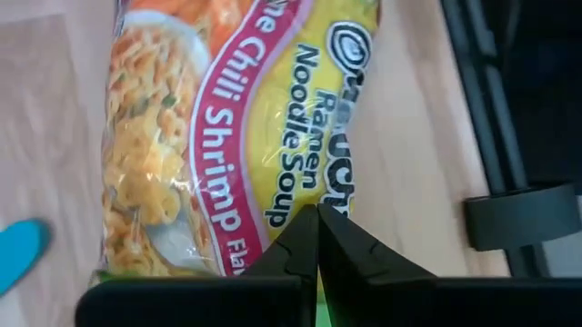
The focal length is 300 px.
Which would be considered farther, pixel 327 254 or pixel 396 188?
pixel 396 188

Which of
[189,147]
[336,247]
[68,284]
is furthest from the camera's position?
[68,284]

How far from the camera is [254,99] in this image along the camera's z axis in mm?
102

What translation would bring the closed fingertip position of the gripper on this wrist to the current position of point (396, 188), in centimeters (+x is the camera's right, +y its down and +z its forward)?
(4.2, -0.8, 3.9)

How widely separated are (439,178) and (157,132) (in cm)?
13.3

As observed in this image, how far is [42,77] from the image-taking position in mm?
138

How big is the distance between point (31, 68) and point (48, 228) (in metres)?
0.076

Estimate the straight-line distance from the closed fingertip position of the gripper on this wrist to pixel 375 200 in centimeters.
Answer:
4.9

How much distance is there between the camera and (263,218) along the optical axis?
0.336 ft

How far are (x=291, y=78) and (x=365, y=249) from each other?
0.210 feet

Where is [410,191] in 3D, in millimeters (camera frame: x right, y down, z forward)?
(60, 13, 149)

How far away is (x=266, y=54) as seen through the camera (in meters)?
0.104

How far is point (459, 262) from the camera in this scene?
150mm

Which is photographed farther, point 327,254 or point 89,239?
point 89,239

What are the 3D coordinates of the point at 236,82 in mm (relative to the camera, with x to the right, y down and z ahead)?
(-19, -29, 101)

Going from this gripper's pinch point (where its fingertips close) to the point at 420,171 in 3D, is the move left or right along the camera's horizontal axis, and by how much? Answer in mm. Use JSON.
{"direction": "right", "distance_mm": 55}

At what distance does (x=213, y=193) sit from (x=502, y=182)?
0.147 meters

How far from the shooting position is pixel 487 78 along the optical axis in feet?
0.508

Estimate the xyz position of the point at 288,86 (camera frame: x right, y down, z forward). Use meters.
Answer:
(-0.001, -0.028, 0.104)

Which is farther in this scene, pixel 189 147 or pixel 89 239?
pixel 89 239

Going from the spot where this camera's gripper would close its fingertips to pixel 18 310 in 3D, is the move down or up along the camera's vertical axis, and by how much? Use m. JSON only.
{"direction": "down", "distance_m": 0.046}

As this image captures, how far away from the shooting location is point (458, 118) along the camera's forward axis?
0.153 m

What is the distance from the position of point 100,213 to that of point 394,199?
0.142 meters

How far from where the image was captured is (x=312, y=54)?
107mm

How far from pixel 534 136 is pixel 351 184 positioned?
117mm

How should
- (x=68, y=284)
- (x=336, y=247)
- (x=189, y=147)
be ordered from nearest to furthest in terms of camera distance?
(x=336, y=247)
(x=189, y=147)
(x=68, y=284)

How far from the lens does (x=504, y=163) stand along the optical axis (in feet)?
0.505
